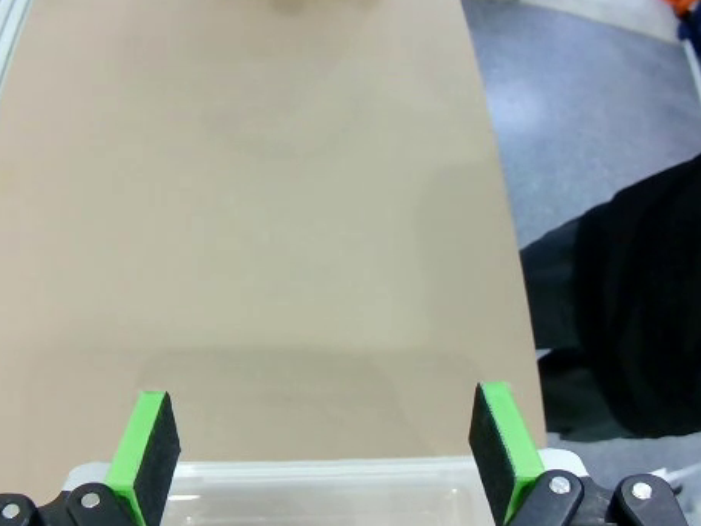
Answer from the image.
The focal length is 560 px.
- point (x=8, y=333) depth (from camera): 0.46m
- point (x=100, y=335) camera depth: 0.48m
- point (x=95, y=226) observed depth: 0.52m
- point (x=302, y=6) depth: 0.68m
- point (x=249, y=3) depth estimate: 0.66m
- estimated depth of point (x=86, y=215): 0.52m
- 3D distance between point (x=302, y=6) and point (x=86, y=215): 0.39m
